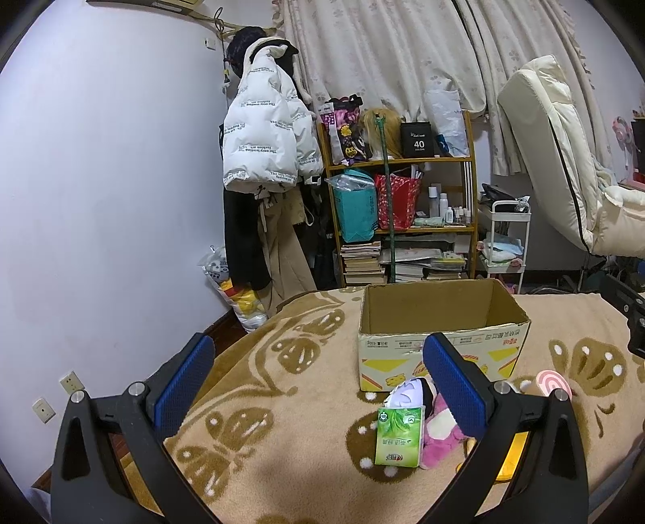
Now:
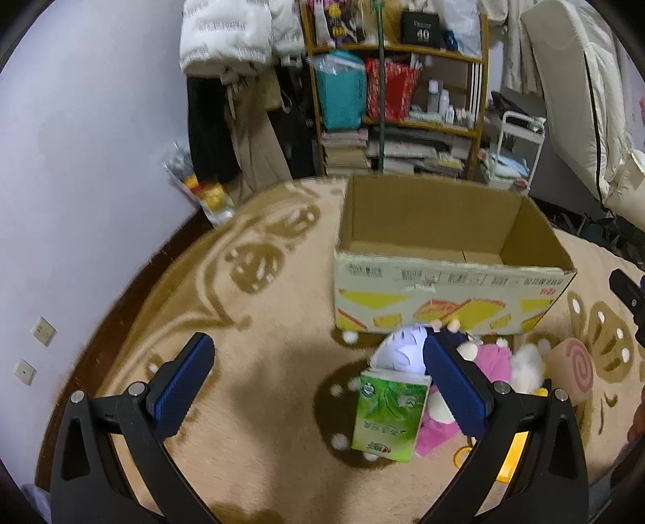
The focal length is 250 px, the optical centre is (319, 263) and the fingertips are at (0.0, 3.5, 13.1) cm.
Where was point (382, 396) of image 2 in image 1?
[392, 418]
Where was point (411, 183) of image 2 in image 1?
[410, 286]
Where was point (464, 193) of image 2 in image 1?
[448, 287]
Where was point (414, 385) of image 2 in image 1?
[413, 408]
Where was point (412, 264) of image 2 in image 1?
[405, 337]
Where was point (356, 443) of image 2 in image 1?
[377, 459]
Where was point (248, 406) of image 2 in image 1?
[296, 443]
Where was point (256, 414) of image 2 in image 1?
[302, 449]
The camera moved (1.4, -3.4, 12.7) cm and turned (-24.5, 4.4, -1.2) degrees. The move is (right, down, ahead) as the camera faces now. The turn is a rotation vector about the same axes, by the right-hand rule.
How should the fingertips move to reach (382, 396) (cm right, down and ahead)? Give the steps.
Match in image 1: (392, 418)
Lens distortion: too large to triangulate
Depth by eye: about 16.0 cm
Right of the camera: about 4.6 cm
Down from the camera: about 9.7 cm
Offset = (right, down, depth) - fingertips = (4.6, 9.7, 16.0) - (0.0, 3.5, 13.1) = (4.6, 6.2, 2.9) cm
Between the fingers? no
